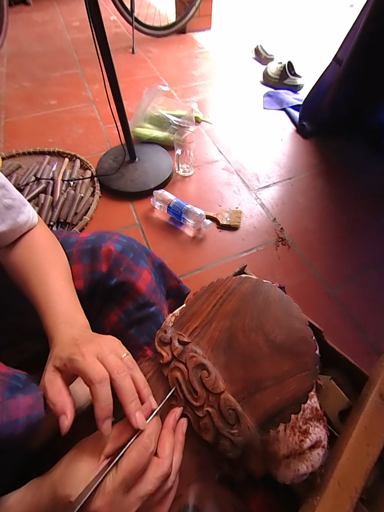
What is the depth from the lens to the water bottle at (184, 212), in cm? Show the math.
Edge pixels: (152, 196), (209, 226)
True size across the line of sight ≈ 20.3 cm
Size in pixels = sqrt((209 - 152)^2 + (226 - 196)^2) = 64 px
Focal length ≈ 200 px
Depth = focal length * true size / size in pixels = 200 * 20.3 / 64 = 63.4 cm
